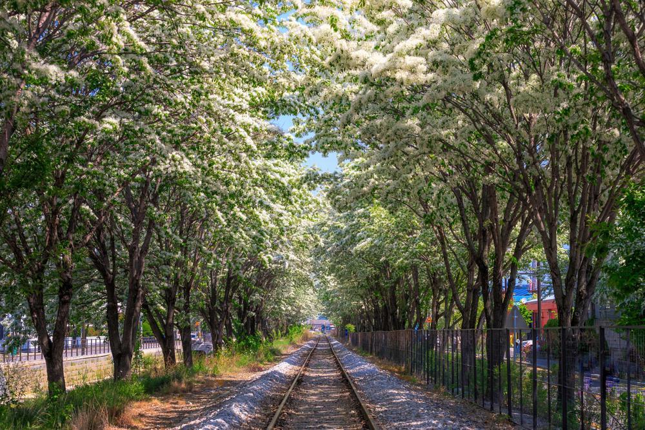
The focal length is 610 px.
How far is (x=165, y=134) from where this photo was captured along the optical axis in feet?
41.3

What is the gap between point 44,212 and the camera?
14281 millimetres

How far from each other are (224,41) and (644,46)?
801 centimetres

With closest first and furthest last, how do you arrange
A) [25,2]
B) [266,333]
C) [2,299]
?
1. [25,2]
2. [2,299]
3. [266,333]

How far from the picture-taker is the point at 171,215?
68.9 ft

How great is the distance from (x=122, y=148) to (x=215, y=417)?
21.2ft

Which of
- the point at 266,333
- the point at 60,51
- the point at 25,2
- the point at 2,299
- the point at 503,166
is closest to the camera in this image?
the point at 25,2

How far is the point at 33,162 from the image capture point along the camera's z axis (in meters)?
10.8

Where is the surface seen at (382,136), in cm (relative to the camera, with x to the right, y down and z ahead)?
(138, -181, 1391)

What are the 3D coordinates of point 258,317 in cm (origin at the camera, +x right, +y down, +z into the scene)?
(-577, 922, 5444)

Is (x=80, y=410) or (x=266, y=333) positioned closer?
(x=80, y=410)

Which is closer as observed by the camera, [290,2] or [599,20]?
[599,20]

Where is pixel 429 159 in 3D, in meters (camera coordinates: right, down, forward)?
(2.66, -1.38, 15.02)

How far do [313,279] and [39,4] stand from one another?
4424 centimetres

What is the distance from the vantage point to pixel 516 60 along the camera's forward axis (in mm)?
12164

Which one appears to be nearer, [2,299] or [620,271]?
[620,271]

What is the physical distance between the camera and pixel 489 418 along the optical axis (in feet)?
47.1

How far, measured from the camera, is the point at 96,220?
17.6 m

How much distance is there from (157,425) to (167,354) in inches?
497

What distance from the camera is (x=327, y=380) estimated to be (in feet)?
87.4

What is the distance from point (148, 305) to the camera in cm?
2414

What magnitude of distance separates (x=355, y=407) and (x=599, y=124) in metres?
9.39

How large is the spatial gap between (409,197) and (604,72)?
372 inches
